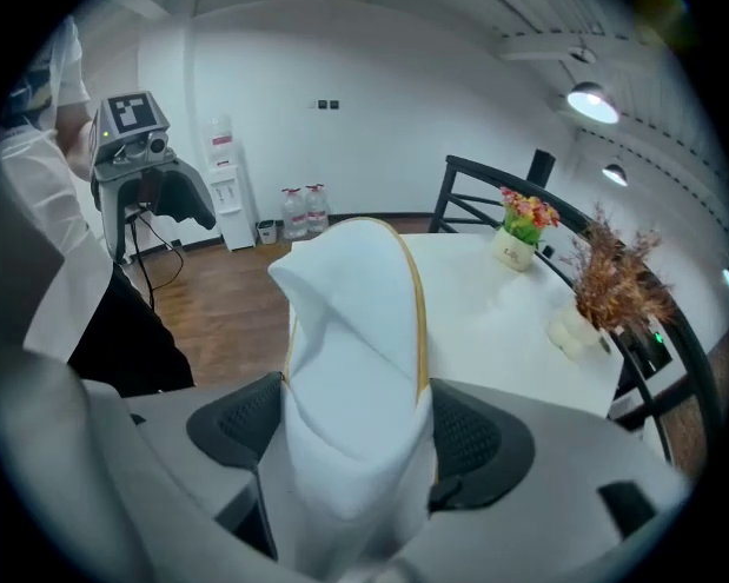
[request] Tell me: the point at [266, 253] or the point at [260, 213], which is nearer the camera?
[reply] Closer: the point at [266, 253]
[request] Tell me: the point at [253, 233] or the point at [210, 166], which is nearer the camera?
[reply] Closer: the point at [210, 166]
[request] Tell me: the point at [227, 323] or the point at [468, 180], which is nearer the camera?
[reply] Closer: the point at [227, 323]
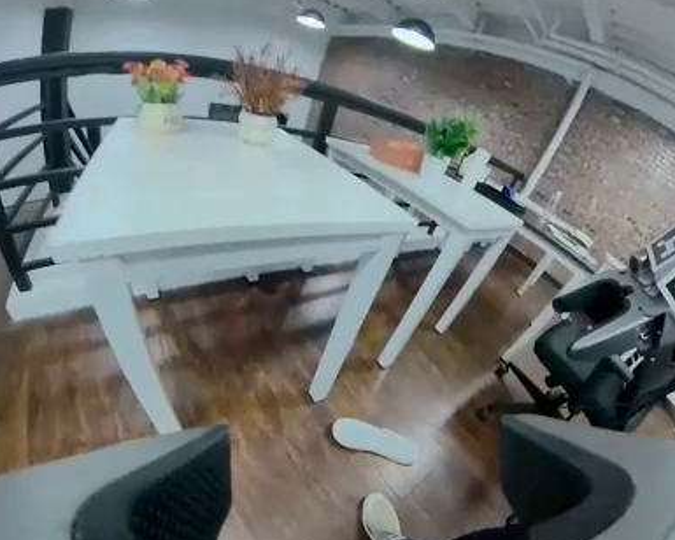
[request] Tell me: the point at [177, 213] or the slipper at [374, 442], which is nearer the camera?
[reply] Closer: the point at [177, 213]
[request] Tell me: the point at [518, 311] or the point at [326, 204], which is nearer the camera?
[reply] Closer: the point at [326, 204]
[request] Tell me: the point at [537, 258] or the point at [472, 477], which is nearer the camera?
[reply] Closer: the point at [472, 477]
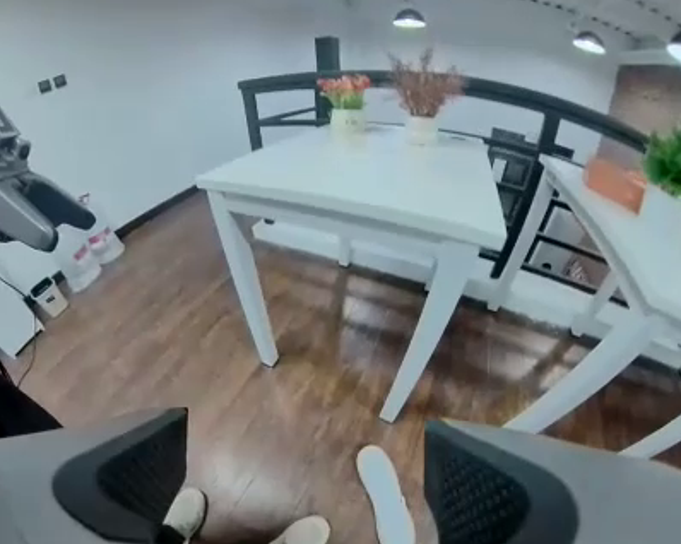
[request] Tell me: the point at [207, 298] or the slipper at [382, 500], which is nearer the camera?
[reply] Closer: the slipper at [382, 500]
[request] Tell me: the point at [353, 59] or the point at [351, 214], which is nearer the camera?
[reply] Closer: the point at [351, 214]
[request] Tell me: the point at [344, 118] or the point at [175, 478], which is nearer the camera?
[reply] Closer: the point at [175, 478]
